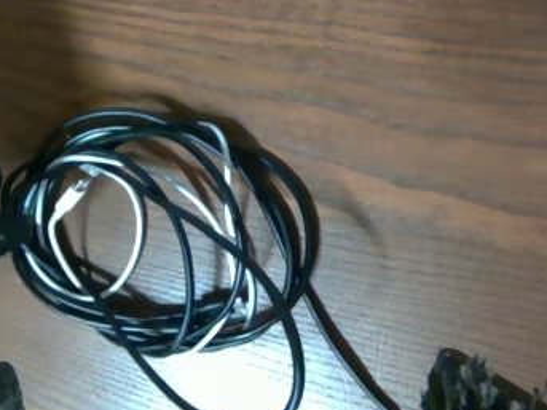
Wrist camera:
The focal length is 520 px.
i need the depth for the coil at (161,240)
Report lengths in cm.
Approx. 28.3 centimeters.

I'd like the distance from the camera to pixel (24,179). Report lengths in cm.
Approx. 27.7 centimeters.

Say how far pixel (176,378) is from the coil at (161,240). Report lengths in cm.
Approx. 8.0 centimeters.

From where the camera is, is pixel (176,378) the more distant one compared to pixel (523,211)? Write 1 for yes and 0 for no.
1

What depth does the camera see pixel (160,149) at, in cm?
Approx. 27.8 centimeters.

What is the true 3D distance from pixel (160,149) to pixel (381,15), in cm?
Approx. 12.8 centimeters.

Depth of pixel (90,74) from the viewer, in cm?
Approx. 28.2 centimeters.

